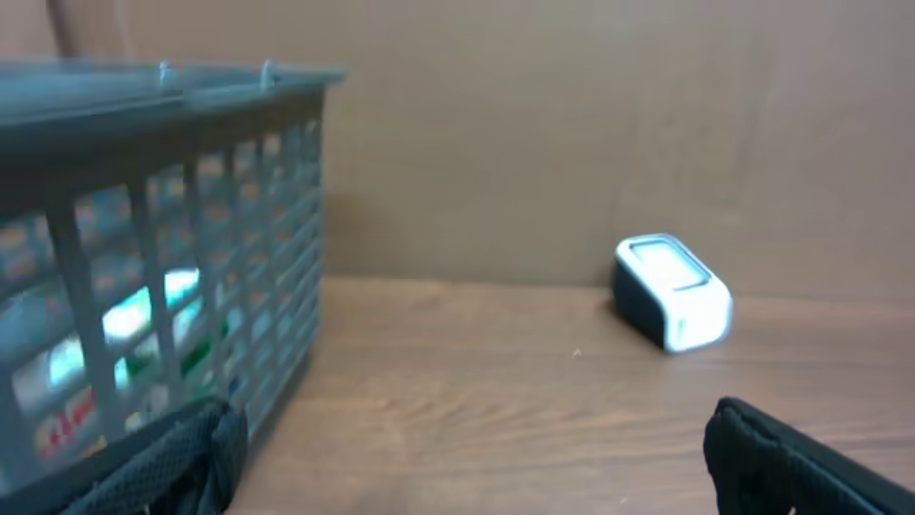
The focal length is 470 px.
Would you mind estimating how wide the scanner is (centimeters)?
About 10.5 centimeters across.
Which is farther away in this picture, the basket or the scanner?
The scanner lies farther out.
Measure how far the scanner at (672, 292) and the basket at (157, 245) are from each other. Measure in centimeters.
I get 46.7 centimeters.
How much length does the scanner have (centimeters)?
Around 15.1 centimeters, longest side.
